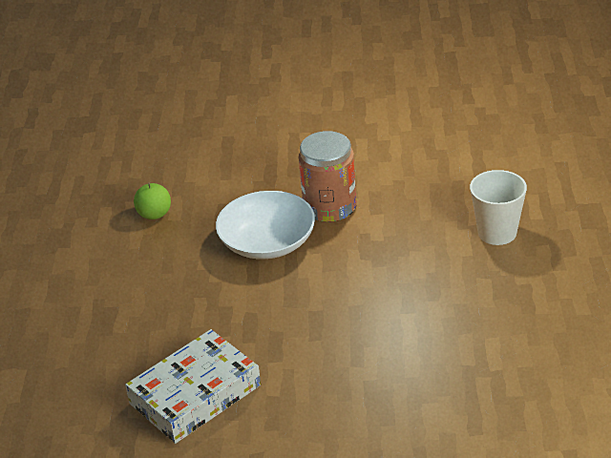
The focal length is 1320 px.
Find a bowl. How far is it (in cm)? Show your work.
Location: (265, 224)
Edge pixels: (216, 225), (312, 225)
Apparent size = 312 - 216 = 96 px
Actual size: about 15.6 cm
Depth = focal length * actual size / apparent size = 1320 * 15.6 / 96 = 214.5 cm
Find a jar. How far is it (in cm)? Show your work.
Location: (327, 176)
Edge pixels: (324, 132), (330, 221)
Apparent size = sqrt((330 - 324)^2 + (221 - 132)^2) = 89 px
Actual size: about 14.6 cm
Depth = focal length * actual size / apparent size = 1320 * 14.6 / 89 = 216.5 cm
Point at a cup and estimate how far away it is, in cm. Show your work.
Location: (497, 205)
Edge pixels: (487, 242), (501, 170)
Apparent size = sqrt((501 - 487)^2 + (242 - 170)^2) = 73 px
Actual size: about 11.6 cm
Depth = focal length * actual size / apparent size = 1320 * 11.6 / 73 = 209.8 cm
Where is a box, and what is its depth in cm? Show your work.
Location: (193, 385)
Edge pixels: (145, 417), (241, 353)
Apparent size = sqrt((241 - 145)^2 + (417 - 353)^2) = 115 px
Actual size: about 16.3 cm
Depth = focal length * actual size / apparent size = 1320 * 16.3 / 115 = 187.1 cm
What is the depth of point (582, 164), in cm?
223.9
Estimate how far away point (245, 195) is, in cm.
217.5
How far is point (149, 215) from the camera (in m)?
2.181
